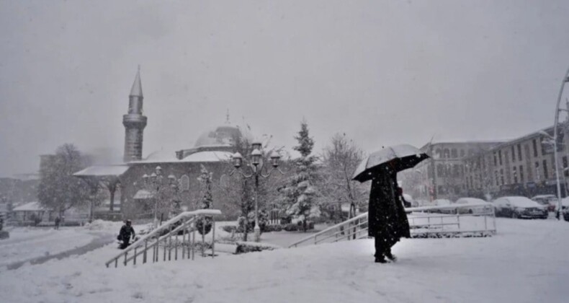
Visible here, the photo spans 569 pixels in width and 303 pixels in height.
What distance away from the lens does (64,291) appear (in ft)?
15.5

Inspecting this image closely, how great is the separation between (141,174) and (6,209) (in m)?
20.4

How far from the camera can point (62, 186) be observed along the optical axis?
155 ft

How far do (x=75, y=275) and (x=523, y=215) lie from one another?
25722 millimetres

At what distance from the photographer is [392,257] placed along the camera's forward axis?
257 inches

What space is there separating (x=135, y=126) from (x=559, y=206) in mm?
50953

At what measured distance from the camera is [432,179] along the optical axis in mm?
65250

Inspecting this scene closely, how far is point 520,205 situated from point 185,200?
33.9 meters

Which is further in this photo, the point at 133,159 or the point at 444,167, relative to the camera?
the point at 444,167

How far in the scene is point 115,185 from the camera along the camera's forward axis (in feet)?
159

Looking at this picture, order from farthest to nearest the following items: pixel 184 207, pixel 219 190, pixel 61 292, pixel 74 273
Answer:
1. pixel 184 207
2. pixel 219 190
3. pixel 74 273
4. pixel 61 292

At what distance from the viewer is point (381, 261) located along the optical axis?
21.0 feet

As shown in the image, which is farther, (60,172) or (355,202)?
(60,172)

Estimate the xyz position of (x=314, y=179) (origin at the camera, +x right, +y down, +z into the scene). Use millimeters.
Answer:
(2415, 2299, 29719)

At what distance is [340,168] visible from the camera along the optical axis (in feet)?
90.9

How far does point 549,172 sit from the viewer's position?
4016 centimetres

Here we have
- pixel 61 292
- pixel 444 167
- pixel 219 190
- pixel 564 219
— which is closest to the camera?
pixel 61 292

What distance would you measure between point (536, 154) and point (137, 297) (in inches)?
1933

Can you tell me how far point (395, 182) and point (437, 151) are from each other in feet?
218

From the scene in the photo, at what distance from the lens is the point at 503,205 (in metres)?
25.5

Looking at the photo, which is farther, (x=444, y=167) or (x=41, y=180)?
(x=444, y=167)

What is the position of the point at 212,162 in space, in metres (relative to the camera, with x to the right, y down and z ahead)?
(-8.73, 1.36, 44.78)

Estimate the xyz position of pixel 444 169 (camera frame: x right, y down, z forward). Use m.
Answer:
(28.22, 3.23, 64.75)
